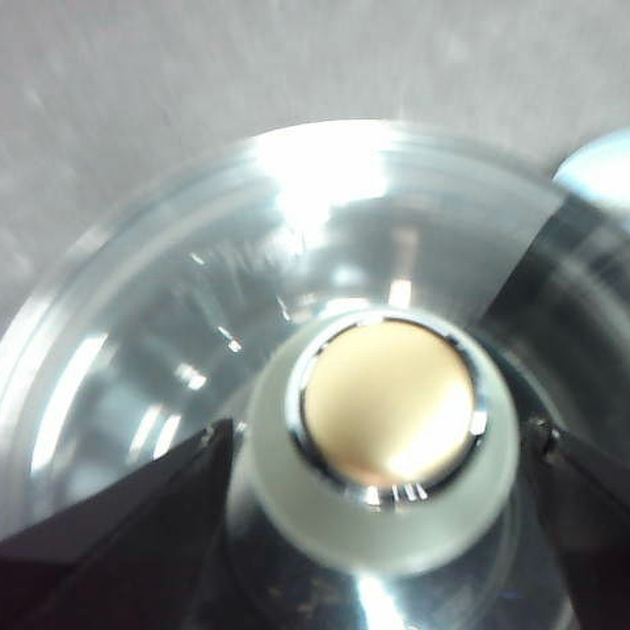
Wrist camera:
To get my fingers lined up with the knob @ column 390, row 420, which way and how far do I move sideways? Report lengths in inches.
0.1 right

